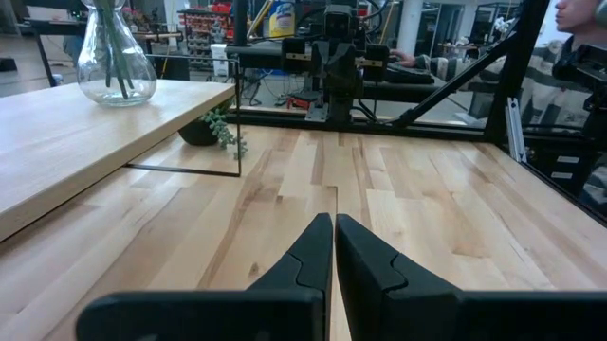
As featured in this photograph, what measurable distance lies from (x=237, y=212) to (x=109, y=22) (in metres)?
0.227

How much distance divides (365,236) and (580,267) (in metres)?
0.359

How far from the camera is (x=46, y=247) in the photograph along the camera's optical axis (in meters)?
0.296

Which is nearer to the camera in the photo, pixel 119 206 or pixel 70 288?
pixel 70 288

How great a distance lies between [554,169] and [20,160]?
959mm

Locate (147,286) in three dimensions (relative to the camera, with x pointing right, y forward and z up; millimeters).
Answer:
(-137, 263, -98)

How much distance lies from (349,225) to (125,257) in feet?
0.911

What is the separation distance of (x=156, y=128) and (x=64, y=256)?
16.0 centimetres

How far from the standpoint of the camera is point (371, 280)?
65 millimetres

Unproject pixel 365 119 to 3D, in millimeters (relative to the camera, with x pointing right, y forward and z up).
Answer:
(138, 714, 125)

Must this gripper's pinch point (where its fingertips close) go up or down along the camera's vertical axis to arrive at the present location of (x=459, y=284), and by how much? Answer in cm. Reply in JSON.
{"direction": "down", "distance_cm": 8.5}

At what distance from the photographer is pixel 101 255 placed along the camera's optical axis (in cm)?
29.0

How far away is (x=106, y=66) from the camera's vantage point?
0.289 metres

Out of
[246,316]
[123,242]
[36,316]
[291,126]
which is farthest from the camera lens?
[291,126]

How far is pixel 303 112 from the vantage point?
0.760 m

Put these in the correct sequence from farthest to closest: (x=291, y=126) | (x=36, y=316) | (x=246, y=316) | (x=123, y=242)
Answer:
(x=291, y=126), (x=123, y=242), (x=36, y=316), (x=246, y=316)

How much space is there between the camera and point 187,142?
565 mm

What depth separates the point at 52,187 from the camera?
0.534 ft

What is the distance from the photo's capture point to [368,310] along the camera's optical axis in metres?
0.068

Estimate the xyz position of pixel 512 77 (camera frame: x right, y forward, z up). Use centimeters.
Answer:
(45.3, 66.6, 21.1)

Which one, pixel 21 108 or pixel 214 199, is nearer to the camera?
pixel 21 108

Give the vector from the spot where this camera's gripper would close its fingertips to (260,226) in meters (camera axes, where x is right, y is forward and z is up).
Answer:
(-0.060, 0.229, -0.040)

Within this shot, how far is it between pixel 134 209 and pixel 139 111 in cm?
12.5

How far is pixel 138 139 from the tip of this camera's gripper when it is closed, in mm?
188

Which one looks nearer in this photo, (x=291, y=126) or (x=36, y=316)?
(x=36, y=316)

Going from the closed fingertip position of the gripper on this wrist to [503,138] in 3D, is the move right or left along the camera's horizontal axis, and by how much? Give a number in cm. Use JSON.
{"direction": "right", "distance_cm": 44.5}

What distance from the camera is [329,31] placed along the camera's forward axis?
0.502 meters
